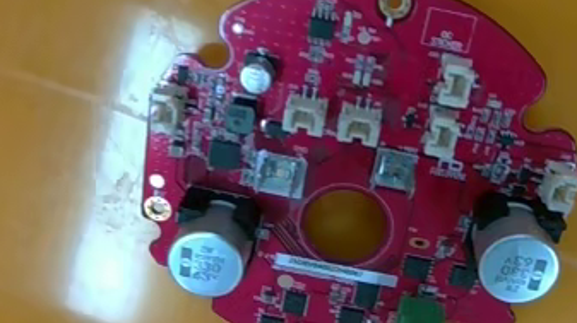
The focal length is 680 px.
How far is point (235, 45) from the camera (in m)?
0.13
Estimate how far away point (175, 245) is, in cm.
13.5
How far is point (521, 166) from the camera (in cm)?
13.9
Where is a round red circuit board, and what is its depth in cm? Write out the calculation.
Pixel: (351, 180)
Edge pixels: (149, 96), (560, 239)
Apparent span = √((560 − 149)² + (239 − 96)²) = 435 px
Real span ≈ 8.8 cm
Distance from the camera = focal length × real span / apparent span = 680 × 8.8 / 435 = 13.8 cm
